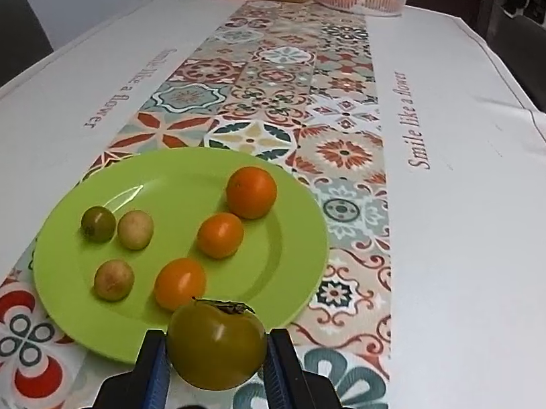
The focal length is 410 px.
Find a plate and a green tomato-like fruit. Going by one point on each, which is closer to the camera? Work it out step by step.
Plate: at (278, 252), depth ≈ 29.7 cm
Green tomato-like fruit: at (218, 346), depth ≈ 10.6 cm
Compare the depths: 10.6 < 29.7
Closer: green tomato-like fruit
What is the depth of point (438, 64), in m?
0.617
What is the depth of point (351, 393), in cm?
22.7
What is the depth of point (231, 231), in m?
0.290
